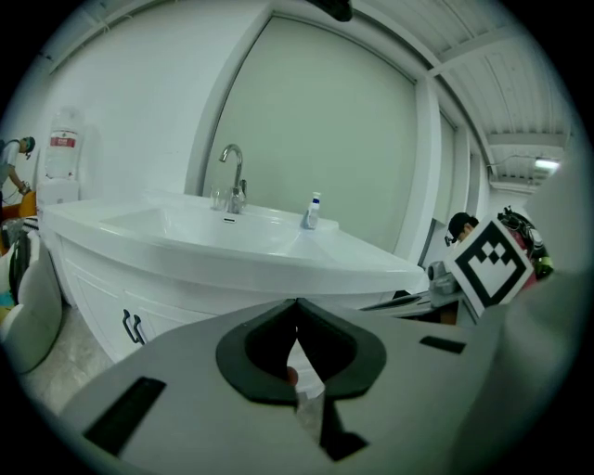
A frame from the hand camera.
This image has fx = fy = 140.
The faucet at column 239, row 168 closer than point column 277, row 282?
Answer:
No.
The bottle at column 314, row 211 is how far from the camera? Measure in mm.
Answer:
The range from the camera to the bottle at column 314, row 211 is 590 millimeters.
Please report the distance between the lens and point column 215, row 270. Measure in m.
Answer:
The range from the camera to point column 215, row 270 is 0.151 meters.
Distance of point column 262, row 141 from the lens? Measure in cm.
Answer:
From the viewpoint of this photo, point column 262, row 141 is 67.9 centimeters away.
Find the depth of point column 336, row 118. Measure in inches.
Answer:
Relative to the camera, point column 336, row 118 sits at a depth of 28.5 inches.
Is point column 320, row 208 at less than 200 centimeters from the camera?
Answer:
Yes.
